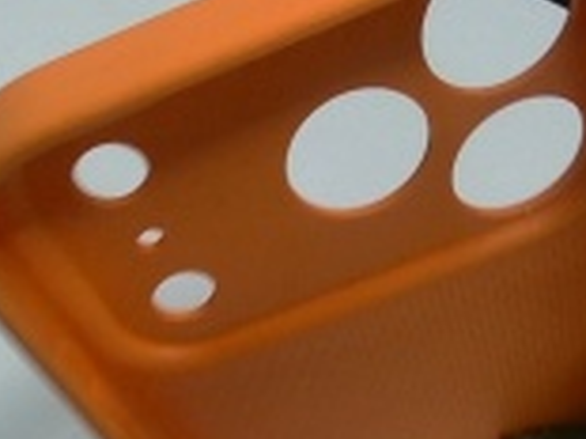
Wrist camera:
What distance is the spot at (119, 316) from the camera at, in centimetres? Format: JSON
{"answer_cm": 10}
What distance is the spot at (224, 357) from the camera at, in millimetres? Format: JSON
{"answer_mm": 105}
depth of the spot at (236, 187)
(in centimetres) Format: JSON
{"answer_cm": 9}
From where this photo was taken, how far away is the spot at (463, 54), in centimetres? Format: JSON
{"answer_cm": 41}
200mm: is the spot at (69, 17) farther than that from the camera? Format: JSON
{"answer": true}
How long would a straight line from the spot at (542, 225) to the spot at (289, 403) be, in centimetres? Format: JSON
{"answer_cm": 4}
